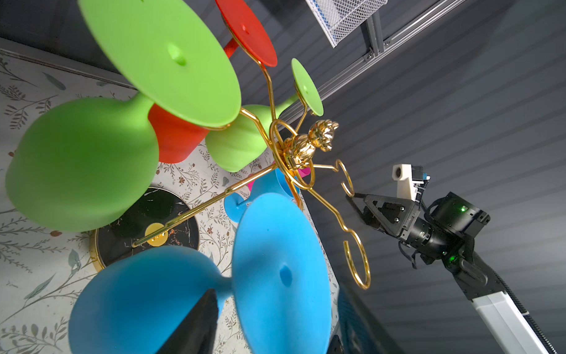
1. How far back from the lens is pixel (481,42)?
Pixel (481,42) sits about 617 mm away.
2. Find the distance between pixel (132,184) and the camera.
Somewhere near 148 mm.
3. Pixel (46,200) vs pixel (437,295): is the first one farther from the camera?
no
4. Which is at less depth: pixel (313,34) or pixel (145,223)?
That's pixel (145,223).
